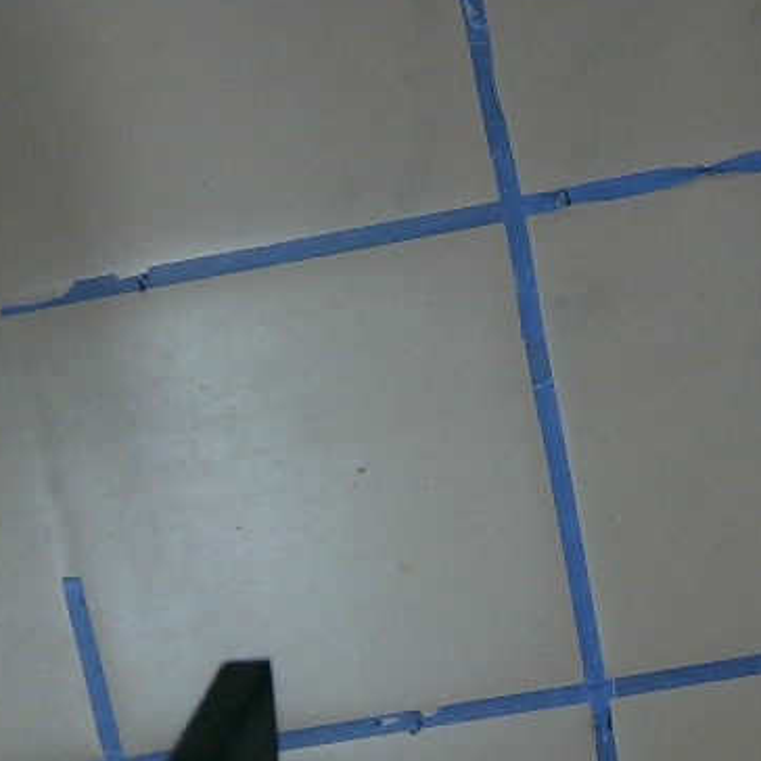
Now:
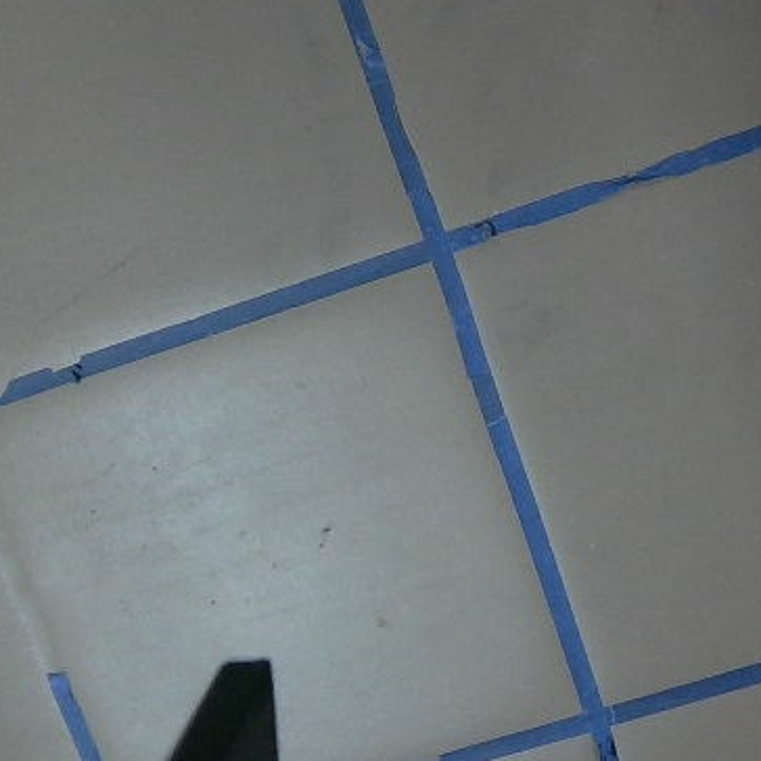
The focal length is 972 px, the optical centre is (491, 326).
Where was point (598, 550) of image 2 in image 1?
[623, 524]
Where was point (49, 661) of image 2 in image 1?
[66, 565]
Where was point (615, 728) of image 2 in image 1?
[614, 701]
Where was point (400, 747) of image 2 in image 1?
[401, 694]
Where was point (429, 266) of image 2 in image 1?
[501, 226]
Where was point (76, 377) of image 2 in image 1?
[140, 287]
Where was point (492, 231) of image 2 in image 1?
[566, 201]
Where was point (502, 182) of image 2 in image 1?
[583, 156]
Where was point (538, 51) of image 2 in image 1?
[635, 36]
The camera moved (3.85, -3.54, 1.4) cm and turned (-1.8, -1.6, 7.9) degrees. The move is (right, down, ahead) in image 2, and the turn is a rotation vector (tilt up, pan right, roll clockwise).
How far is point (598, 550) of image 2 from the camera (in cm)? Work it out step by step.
Same point in image 1: (623, 524)
Lens distortion: small
With the camera's turn undone = (623, 524) rotated by (1.8, 1.6, -7.9) degrees = (674, 471)
Parallax in y = 471 - 550 = -79 px
Pixels from centre = 471 - 326 = 145 px
Depth = (focal length * move down - pixels from centre * move ahead) / parallax = (972 * (-3.54) - 145 * 1.4) / (-79) = (-3440.88 - 203) / (-79) = -3643.88 / (-79) = 46.1 cm
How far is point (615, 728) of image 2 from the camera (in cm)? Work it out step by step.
Same point in image 1: (614, 701)
Lens distortion: small
With the camera's turn undone = (614, 701) rotated by (1.8, 1.6, -7.9) degrees = (688, 646)
Parallax in y = 646 - 728 = -82 px
Pixels from centre = 646 - 326 = 320 px
Depth = (focal length * move down - pixels from centre * move ahead) / parallax = (972 * (-3.54) - 320 * 1.4) / (-82) = (-3440.88 - 448) / (-82) = -3888.88 / (-82) = 47.4 cm
